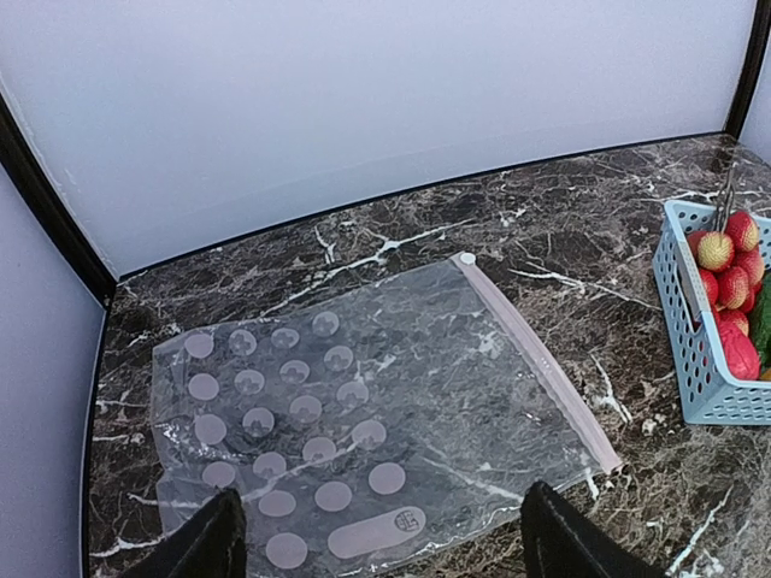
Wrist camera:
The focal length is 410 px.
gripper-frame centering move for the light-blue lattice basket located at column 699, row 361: right 254 millimeters, down 68 millimeters
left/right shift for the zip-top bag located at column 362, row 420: left 14 millimeters
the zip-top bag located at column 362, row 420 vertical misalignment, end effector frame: down 139 millimeters
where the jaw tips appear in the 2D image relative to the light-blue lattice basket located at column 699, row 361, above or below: below
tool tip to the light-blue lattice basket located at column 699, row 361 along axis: 149 millimeters
